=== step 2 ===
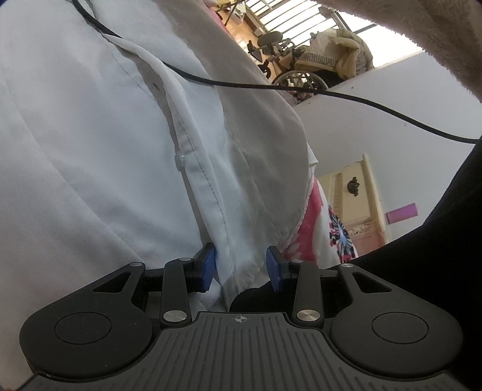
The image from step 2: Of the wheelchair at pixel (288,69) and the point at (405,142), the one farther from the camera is the wheelchair at pixel (288,69).
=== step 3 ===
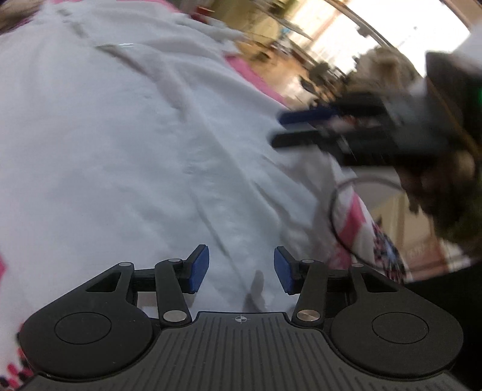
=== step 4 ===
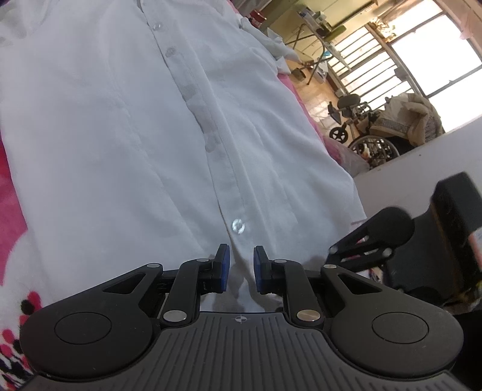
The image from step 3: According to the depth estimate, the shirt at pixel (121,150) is 16 cm from the camera.
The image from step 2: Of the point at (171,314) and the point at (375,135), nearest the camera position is the point at (171,314).
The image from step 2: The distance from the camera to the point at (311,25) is 189 cm.
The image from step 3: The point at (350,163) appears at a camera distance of 18 cm.
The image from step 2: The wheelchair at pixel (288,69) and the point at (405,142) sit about 97 cm from each other.
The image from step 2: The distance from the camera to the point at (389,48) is 167 cm.
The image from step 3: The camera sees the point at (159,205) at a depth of 16 cm.
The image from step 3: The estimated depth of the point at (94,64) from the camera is 18 cm.
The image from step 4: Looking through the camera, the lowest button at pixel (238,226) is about 17 cm away.
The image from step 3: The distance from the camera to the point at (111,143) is 15 cm.
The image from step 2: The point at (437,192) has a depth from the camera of 82 cm.
